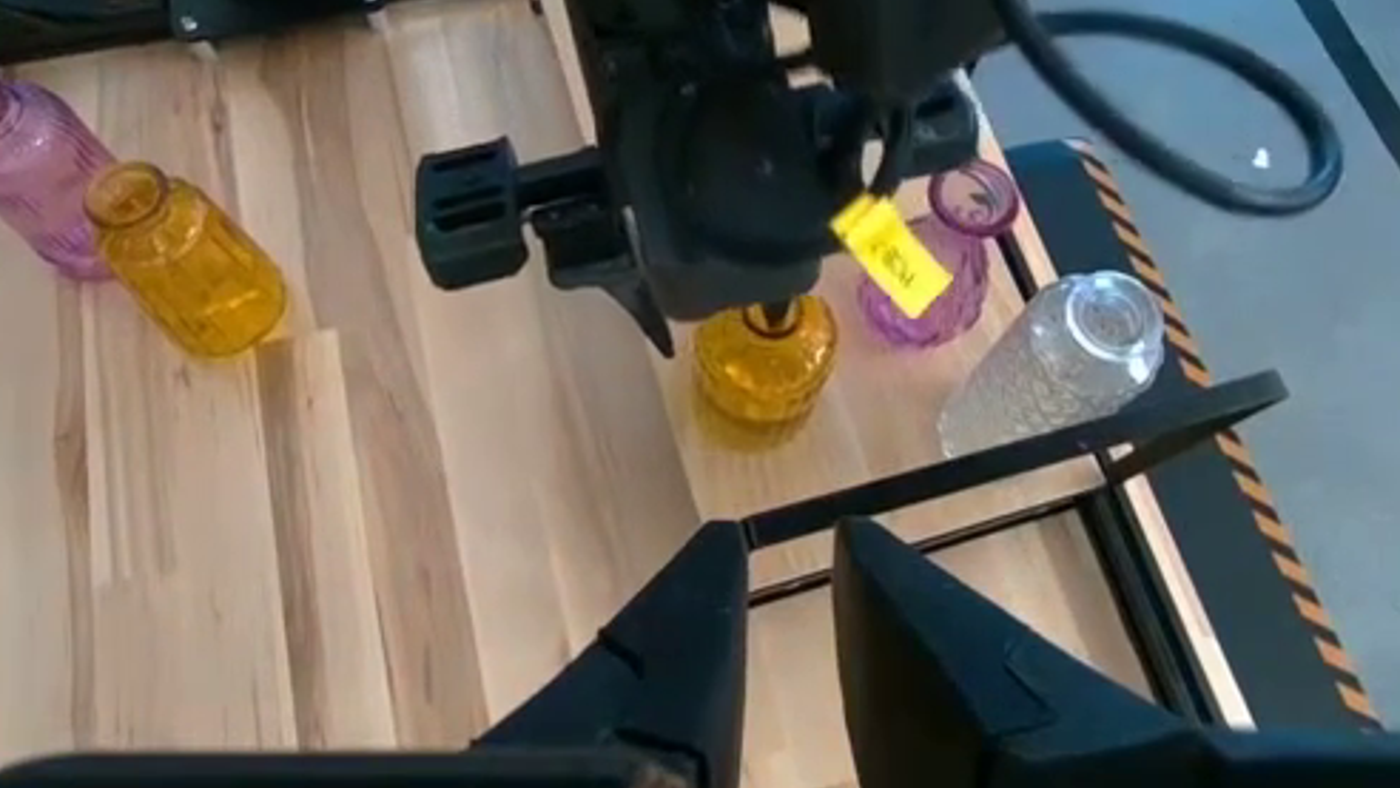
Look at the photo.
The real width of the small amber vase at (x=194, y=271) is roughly 0.059 m.
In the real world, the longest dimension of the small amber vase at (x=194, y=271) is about 0.109 m.
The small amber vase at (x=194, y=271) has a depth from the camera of 0.437 m.
